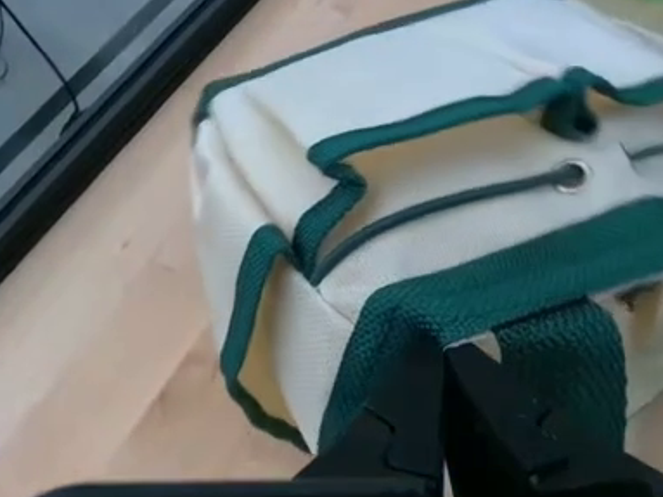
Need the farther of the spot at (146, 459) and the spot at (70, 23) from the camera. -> The spot at (70, 23)
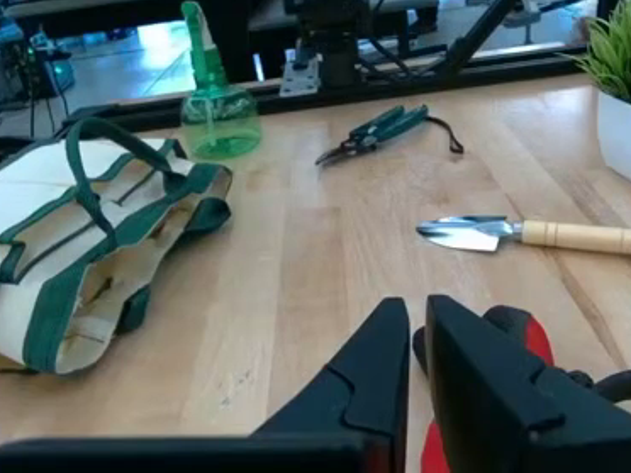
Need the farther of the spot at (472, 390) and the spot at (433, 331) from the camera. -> The spot at (433, 331)
